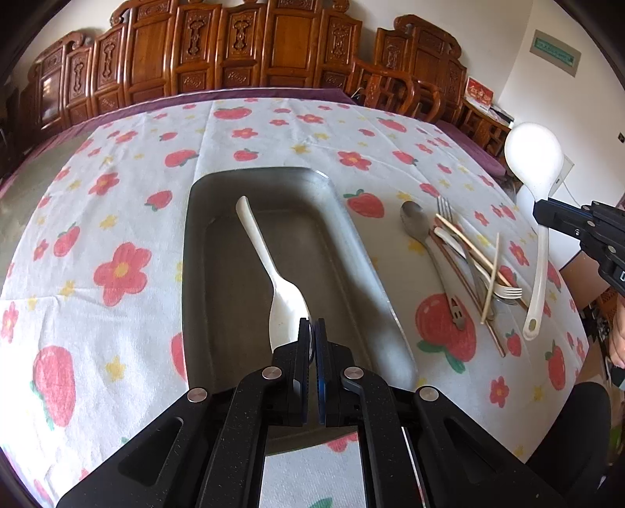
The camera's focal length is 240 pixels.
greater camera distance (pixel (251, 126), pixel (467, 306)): Pixel (251, 126).
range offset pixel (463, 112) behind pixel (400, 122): 575 millimeters.
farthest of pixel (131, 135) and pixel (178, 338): Pixel (131, 135).
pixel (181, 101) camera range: 722 millimeters.
